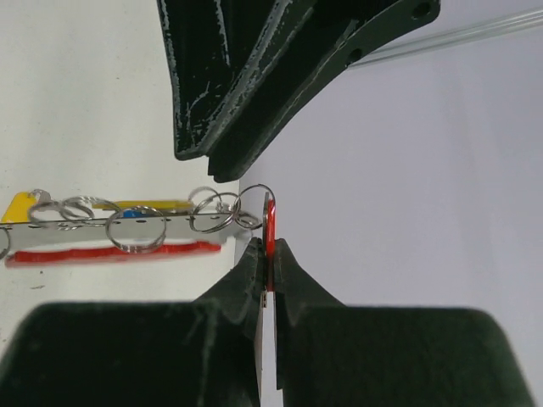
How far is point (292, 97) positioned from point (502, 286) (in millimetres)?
677

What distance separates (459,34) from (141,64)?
744 mm

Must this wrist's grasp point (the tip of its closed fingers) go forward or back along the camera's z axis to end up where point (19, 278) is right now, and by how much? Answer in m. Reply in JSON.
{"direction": "forward", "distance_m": 0.196}

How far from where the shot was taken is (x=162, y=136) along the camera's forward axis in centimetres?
59.7

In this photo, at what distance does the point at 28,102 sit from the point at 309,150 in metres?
0.62

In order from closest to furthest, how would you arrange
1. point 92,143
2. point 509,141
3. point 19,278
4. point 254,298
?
1. point 254,298
2. point 19,278
3. point 92,143
4. point 509,141

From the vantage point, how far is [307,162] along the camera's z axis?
0.86m

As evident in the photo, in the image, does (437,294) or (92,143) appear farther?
(437,294)

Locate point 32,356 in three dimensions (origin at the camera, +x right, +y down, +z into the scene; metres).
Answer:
(-0.023, 0.014, 0.031)

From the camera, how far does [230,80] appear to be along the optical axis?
117mm

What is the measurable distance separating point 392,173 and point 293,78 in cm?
69.2

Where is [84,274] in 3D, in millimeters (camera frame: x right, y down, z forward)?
(-240, 87, 417)

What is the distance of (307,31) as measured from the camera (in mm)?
132

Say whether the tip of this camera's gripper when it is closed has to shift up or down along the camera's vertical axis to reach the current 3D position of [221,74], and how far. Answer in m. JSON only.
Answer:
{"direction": "up", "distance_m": 0.065}

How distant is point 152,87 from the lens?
1.911 feet

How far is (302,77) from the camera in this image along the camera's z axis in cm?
13.5

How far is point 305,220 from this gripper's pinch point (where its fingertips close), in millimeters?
667

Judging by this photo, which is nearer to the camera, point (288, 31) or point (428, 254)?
point (288, 31)

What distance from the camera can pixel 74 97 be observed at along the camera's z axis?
43.0 cm

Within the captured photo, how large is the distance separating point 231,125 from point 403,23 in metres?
0.09

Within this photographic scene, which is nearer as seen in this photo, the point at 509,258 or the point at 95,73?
the point at 95,73

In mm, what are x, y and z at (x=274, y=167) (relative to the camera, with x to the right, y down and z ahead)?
(4, -103, 892)

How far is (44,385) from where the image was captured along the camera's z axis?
0.096 ft

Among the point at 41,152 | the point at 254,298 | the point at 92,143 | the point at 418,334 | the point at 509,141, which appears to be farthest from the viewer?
the point at 509,141

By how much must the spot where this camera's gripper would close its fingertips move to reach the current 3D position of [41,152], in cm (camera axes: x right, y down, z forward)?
(-26.9, -8.0, 23.2)

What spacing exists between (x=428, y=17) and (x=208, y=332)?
0.542 feet

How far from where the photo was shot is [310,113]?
0.91m
